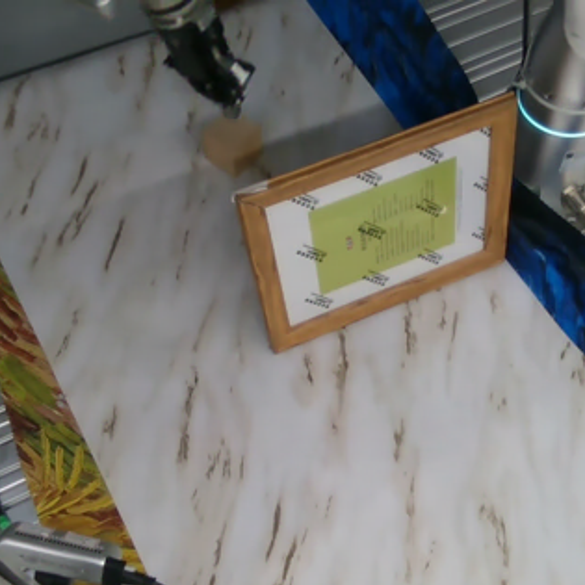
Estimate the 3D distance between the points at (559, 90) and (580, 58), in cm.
5.5
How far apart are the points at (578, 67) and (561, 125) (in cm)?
9.4
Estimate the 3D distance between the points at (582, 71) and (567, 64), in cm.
1.9
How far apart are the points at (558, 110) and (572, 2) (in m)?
0.17
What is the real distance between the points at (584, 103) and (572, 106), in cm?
1.4
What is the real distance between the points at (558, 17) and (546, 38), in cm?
3.8
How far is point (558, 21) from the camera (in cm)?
95.4
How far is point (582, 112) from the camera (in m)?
1.04
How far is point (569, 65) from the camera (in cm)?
98.1
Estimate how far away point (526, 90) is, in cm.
106.6
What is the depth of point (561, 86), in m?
1.01
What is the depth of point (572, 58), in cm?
97.0
